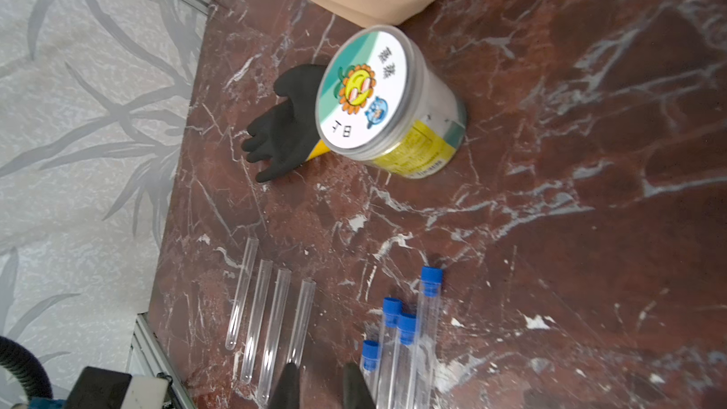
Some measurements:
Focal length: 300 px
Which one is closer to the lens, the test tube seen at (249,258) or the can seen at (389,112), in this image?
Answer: The can.
